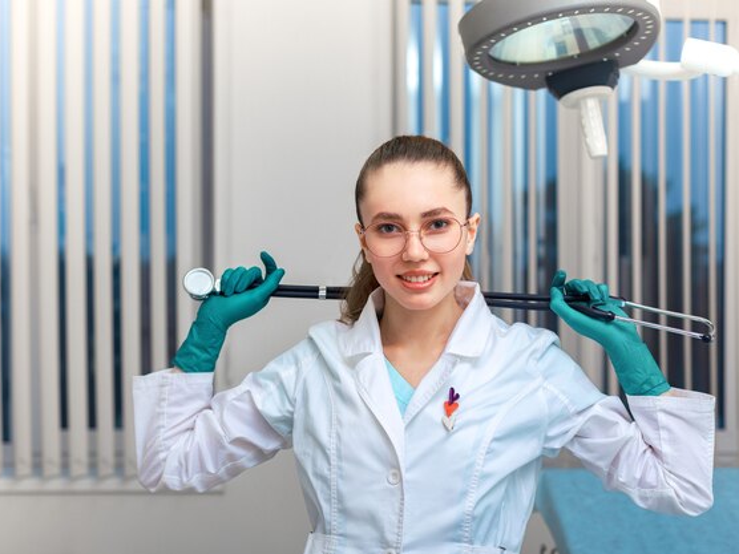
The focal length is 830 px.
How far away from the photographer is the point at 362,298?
1392mm

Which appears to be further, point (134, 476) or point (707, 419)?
point (134, 476)

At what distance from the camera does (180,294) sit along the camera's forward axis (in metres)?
2.37

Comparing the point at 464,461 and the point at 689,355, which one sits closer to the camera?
the point at 464,461

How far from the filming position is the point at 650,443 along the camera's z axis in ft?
3.82

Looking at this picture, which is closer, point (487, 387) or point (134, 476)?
point (487, 387)

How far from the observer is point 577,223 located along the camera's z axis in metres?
2.41

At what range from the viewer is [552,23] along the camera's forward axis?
1.07 meters

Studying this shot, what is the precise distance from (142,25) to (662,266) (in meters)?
1.68

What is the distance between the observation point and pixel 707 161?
2.42 meters

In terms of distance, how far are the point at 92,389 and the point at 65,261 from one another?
39 centimetres

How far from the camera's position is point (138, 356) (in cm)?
238

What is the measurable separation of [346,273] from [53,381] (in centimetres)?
90

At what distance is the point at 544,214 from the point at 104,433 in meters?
1.42

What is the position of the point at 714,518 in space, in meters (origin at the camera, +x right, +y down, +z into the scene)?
(0.69, 0.48, 1.65)

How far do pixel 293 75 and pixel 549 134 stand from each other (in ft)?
2.53

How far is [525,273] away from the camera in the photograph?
2412 millimetres

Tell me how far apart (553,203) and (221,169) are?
96 centimetres

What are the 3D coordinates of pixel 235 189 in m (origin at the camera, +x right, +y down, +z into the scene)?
(-0.37, -0.24, 2.27)

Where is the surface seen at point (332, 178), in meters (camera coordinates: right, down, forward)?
(-0.10, -0.27, 2.27)

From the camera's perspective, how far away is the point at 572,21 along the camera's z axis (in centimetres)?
106
